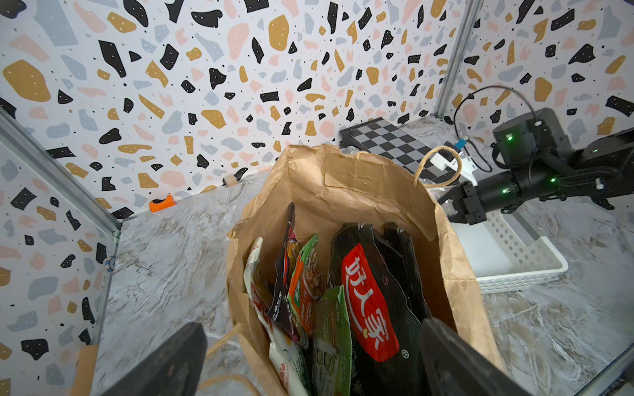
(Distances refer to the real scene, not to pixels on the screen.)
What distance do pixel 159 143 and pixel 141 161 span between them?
6.4cm

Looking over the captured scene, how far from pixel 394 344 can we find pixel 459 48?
0.945 m

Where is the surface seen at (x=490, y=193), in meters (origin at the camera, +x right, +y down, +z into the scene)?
(0.302, -0.021, 0.378)

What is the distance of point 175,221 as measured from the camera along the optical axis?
1.943ft

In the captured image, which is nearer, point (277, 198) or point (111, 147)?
point (277, 198)

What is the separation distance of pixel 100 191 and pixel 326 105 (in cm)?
64.7

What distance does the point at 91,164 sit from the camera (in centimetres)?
51.7

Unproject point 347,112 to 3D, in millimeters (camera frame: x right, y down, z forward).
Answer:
(116, -296, 750)

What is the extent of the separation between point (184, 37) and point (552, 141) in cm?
66.8

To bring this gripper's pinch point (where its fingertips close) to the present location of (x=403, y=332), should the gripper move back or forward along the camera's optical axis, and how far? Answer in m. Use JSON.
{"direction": "forward", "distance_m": 0.085}

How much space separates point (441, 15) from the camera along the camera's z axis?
67.9cm

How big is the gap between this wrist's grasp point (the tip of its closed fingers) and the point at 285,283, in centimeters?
13.3

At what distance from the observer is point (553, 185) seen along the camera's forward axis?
0.328 metres

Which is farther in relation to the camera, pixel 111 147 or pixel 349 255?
pixel 111 147

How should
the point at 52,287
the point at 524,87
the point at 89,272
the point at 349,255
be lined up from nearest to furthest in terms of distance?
the point at 349,255
the point at 52,287
the point at 89,272
the point at 524,87

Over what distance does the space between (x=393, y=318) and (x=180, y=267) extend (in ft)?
1.590

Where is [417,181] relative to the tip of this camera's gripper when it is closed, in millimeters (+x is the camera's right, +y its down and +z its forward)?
(106, -74, 130)

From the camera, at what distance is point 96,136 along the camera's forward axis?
492mm

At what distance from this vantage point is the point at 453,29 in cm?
72.6

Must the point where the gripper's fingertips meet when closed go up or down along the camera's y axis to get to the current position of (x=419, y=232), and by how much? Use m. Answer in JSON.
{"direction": "up", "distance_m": 0.024}

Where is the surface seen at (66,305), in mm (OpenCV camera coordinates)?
(-480, 179, 430)

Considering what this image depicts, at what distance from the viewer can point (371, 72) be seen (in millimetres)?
699

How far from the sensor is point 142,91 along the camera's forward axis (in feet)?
1.586

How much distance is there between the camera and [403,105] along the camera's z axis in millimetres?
829

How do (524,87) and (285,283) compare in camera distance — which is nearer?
(285,283)

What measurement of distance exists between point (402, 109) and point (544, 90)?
381 millimetres

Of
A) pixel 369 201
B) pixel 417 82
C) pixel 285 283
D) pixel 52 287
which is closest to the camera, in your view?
pixel 285 283
